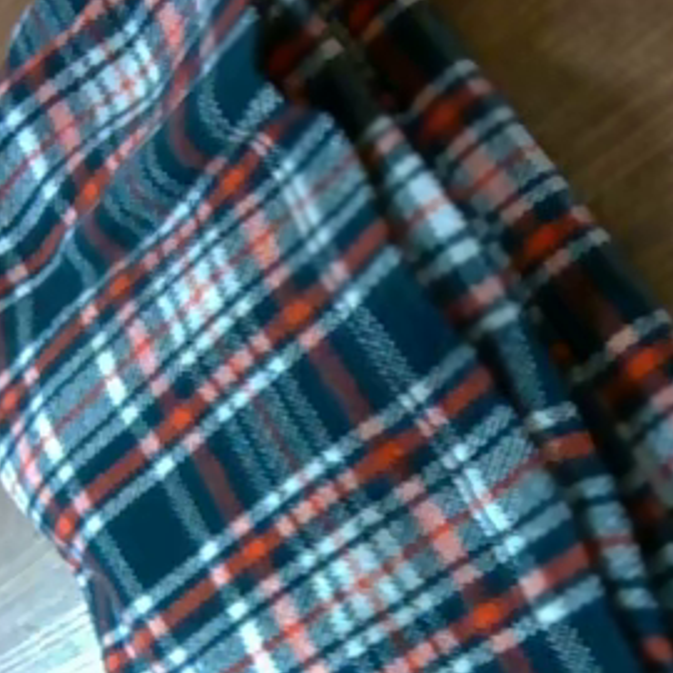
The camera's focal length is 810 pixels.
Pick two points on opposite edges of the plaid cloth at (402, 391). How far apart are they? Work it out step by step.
Real span ~ 15.8 cm
Endpoints: (46, 536), (647, 292)
Span in pixels = sqrt((647 - 46)**2 + (536 - 292)**2) = 649 px
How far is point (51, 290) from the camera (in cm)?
21.7
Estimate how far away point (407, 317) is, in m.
0.158
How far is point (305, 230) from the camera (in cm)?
16.8
